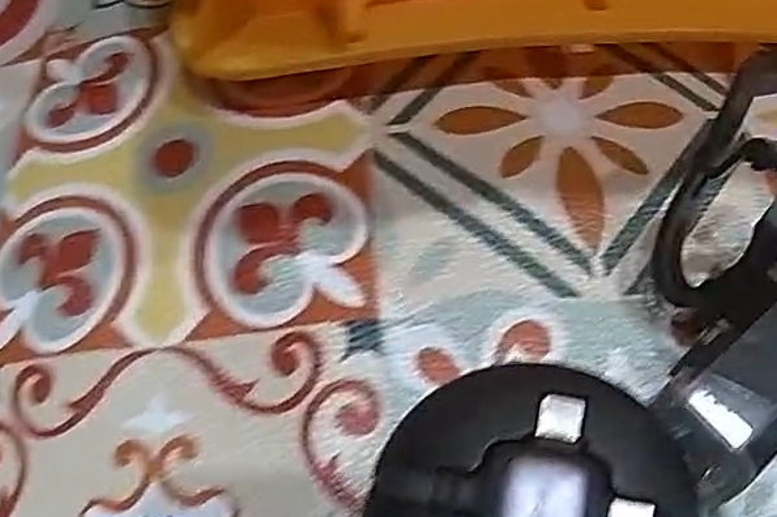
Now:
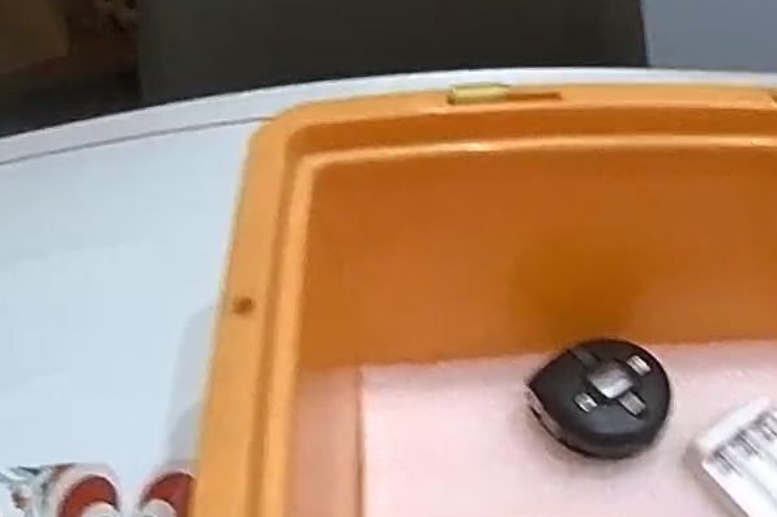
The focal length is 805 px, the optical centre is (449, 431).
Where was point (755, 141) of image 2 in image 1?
out of view
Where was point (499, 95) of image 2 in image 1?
out of view
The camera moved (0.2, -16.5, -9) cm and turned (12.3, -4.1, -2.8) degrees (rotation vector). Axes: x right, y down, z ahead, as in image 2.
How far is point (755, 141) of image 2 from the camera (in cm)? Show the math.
In image 1: out of view, so can't triangulate
Estimated depth ≈ 26.9 cm
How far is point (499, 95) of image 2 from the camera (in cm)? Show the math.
In image 1: out of view, so can't triangulate
Estimated depth ≈ 26.4 cm
